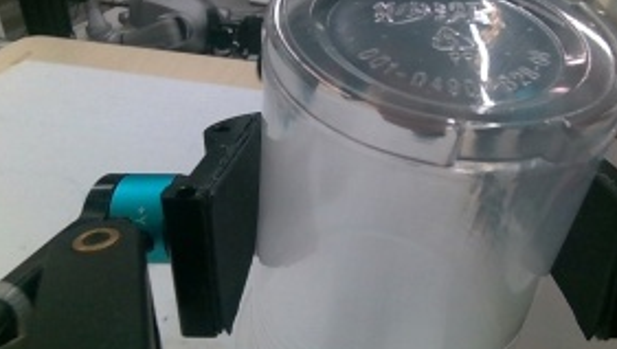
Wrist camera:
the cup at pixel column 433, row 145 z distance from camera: 6.4 cm
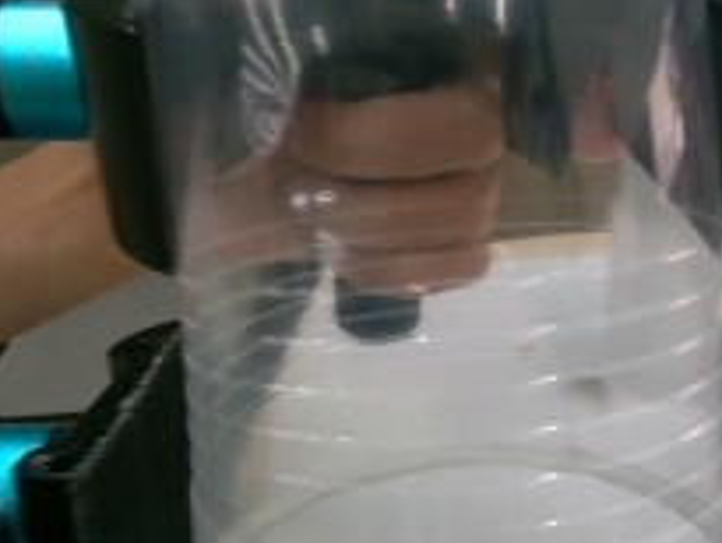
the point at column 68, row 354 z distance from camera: 195.1 cm
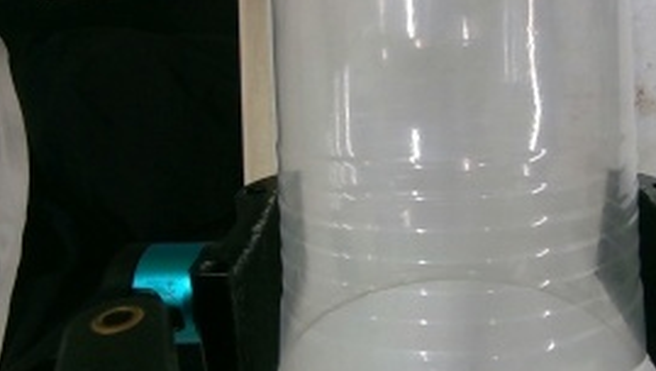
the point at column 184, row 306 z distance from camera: 7.2 cm
